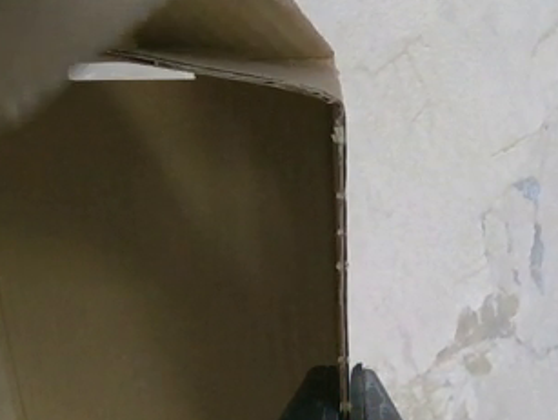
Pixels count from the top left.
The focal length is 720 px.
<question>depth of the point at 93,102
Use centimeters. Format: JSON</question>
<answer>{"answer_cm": 17.0}</answer>
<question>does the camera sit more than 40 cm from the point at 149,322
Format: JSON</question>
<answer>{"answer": false}</answer>
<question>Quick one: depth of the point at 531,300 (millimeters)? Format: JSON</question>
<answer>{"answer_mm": 386}</answer>
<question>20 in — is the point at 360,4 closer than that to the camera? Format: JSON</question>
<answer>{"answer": true}</answer>
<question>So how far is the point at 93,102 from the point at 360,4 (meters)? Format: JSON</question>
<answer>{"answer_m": 0.138}</answer>
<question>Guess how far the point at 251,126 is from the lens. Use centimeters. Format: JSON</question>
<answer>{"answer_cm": 15.2}</answer>
